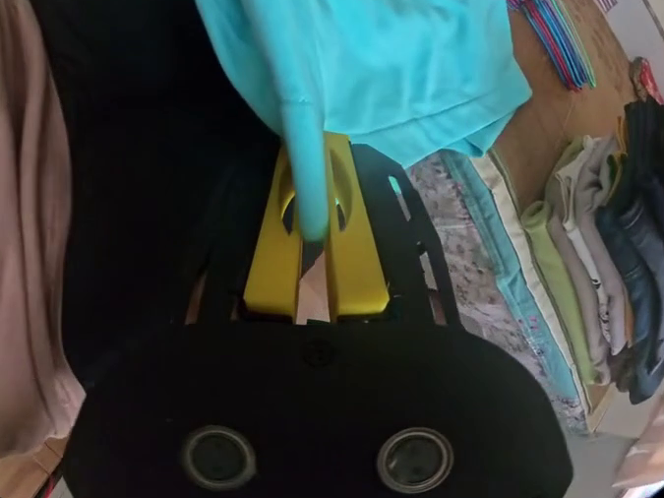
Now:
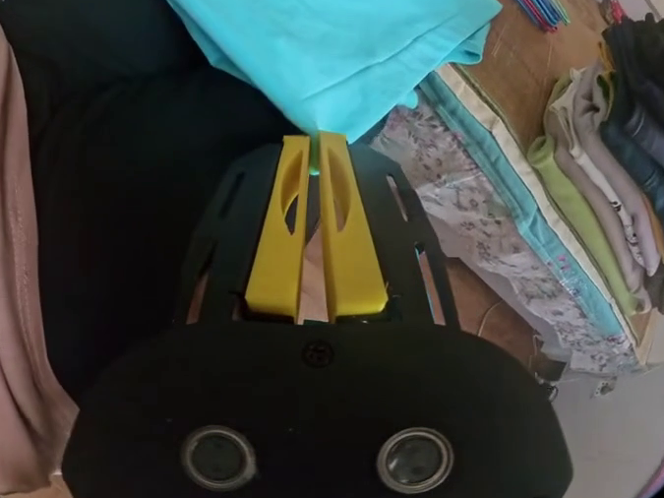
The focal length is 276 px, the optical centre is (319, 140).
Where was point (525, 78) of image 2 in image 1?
[538, 138]
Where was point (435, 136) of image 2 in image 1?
[437, 180]
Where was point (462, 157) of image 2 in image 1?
[458, 206]
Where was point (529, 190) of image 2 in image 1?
[516, 251]
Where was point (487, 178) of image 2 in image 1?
[478, 230]
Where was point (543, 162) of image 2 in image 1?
[535, 228]
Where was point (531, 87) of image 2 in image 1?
[542, 147]
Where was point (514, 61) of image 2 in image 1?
[531, 119]
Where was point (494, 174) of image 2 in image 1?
[485, 229]
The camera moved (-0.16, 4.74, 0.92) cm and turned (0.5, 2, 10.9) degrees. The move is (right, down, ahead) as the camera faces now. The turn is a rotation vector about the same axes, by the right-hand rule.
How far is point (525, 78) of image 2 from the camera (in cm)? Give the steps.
In image 1: (538, 138)
Lens distortion: too large to triangulate
Depth ≈ 50.8 cm
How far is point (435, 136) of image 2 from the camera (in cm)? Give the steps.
In image 1: (437, 180)
Lens distortion: too large to triangulate
Depth ≈ 50.3 cm
